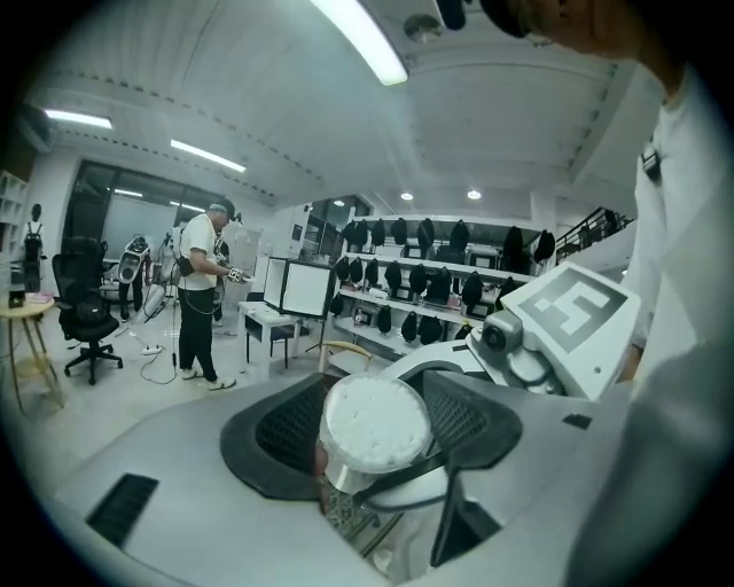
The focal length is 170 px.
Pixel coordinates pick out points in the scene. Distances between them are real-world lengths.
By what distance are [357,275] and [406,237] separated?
620mm

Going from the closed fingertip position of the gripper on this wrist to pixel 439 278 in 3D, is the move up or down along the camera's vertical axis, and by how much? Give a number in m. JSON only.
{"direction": "up", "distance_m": 0.163}

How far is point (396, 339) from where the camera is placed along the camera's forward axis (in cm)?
163.0

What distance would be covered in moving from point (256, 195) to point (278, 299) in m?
3.618

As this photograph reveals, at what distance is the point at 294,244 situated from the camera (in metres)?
4.531

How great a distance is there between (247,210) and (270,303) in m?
3.328

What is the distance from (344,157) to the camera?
2085 millimetres

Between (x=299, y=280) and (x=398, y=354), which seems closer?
(x=299, y=280)

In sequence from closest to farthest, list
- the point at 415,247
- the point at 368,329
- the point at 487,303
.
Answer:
the point at 487,303 < the point at 415,247 < the point at 368,329

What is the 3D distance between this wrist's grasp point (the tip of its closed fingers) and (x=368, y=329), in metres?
1.742

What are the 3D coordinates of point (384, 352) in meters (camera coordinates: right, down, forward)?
(0.196, 0.831, 2.281)

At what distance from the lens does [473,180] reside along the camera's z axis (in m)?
1.952

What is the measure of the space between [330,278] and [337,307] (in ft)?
1.817

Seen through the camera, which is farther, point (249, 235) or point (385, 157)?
point (249, 235)

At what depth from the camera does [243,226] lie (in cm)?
311.7

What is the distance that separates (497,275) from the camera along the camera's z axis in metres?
1.157

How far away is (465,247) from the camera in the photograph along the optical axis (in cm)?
127.2

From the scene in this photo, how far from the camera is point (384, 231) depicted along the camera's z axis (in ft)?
5.822

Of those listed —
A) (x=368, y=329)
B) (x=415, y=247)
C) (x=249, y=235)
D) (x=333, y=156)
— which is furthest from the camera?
(x=249, y=235)

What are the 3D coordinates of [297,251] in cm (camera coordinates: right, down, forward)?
(-205.5, -113.5, 461.9)

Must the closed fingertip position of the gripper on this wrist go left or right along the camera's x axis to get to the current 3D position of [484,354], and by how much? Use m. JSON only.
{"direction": "right", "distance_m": 0.078}

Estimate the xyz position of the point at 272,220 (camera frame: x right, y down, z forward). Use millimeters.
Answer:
(-2496, -1815, 3897)

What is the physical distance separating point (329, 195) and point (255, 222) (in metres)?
1.935

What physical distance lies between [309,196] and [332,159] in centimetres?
150.9

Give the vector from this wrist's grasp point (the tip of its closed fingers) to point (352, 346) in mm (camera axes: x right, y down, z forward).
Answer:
(-138, 353, 1127)

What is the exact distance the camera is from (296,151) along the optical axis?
2.013 m

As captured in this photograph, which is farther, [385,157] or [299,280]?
[385,157]
